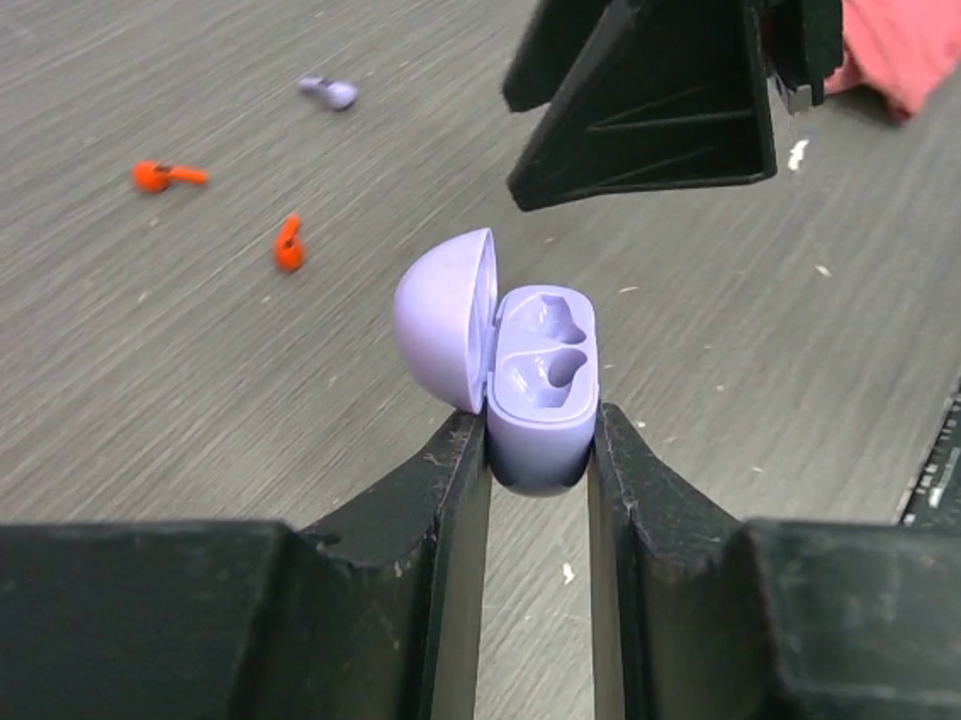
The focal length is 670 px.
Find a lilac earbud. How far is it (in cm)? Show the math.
Position in the image: (337, 94)
Edge pixels: (304, 78), (354, 103)
Size in pixels = √((354 - 304)² + (103 - 78)²) = 56 px
Actual size ≈ 3.2 cm
Depth = focal length × actual size / size in pixels = 670 × 3.2 / 56 = 38.3 cm
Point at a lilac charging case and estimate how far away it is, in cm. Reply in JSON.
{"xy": [518, 357], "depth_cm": 12.9}
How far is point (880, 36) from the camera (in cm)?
44.7
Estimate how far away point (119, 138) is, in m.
0.341
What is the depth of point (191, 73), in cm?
37.0
